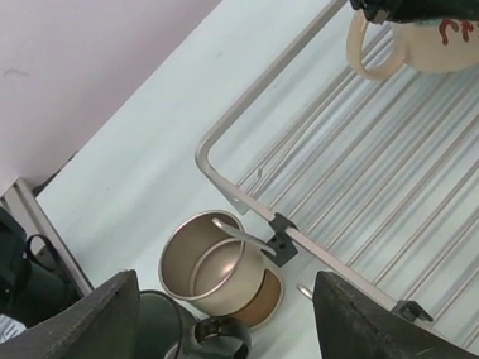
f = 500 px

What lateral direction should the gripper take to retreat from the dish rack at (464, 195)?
left
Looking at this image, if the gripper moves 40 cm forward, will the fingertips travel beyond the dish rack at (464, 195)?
yes
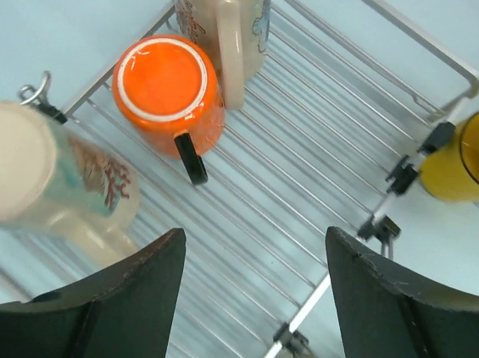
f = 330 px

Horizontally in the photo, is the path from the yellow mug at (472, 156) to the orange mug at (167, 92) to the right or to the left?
left
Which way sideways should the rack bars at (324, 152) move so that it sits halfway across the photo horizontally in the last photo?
left
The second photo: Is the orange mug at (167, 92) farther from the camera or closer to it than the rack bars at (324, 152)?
closer
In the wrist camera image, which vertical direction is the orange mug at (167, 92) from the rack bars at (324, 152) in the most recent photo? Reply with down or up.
up
